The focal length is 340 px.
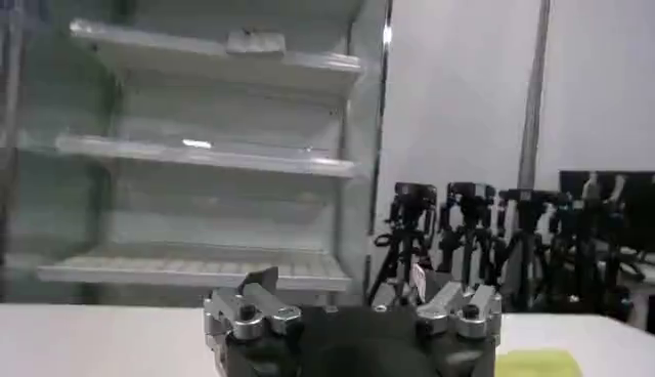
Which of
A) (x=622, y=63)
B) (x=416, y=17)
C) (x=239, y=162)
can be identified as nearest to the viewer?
(x=239, y=162)

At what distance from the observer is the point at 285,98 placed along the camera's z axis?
1.469 metres

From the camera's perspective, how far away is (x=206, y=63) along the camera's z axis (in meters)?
1.217

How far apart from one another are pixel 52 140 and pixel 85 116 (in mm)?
225

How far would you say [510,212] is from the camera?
5.053 feet

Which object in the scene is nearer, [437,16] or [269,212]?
[269,212]

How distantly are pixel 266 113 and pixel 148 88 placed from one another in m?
0.478

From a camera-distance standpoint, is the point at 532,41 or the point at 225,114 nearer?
the point at 225,114

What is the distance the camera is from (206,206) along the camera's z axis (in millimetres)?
1367

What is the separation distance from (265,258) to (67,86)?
851 mm

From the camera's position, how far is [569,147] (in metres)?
1.926

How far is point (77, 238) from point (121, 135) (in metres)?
0.424

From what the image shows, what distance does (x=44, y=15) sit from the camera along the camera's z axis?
939 millimetres

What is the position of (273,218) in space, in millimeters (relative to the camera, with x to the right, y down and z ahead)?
(-229, 107, 1414)

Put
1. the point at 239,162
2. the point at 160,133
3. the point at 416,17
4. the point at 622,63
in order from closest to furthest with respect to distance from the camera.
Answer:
1. the point at 239,162
2. the point at 160,133
3. the point at 416,17
4. the point at 622,63

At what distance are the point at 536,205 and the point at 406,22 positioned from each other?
109.1 centimetres

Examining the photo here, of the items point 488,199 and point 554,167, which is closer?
point 488,199

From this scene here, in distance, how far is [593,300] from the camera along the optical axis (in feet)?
4.300

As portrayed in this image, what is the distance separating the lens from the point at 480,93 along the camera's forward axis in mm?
1818

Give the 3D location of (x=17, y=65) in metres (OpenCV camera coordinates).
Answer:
(-0.784, -0.322, 0.849)

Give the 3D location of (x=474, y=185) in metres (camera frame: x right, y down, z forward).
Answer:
(0.576, -0.028, 1.331)

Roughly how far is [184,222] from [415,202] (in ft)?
2.965

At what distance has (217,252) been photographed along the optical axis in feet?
4.149
